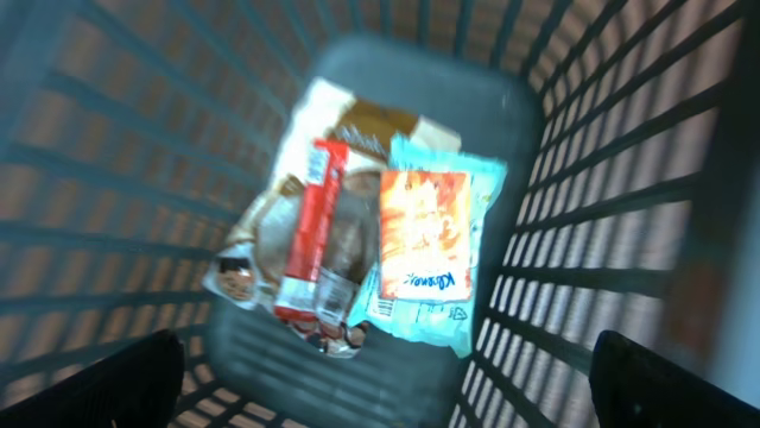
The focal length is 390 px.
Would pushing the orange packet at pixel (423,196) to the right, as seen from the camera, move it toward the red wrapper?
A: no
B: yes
A
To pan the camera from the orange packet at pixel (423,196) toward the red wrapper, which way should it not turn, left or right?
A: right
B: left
A
